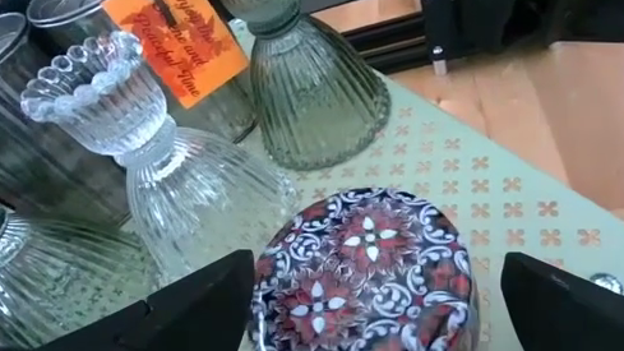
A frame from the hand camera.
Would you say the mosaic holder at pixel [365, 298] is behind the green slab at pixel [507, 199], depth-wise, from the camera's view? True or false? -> False
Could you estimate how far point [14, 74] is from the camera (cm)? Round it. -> Roughly 18 centimetres from the viewpoint.
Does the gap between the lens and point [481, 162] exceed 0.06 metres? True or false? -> True
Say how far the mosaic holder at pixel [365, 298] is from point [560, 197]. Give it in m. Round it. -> 0.09 metres or so.
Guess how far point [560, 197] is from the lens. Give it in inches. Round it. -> 5 inches or so.
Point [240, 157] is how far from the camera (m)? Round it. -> That's 0.18 metres.
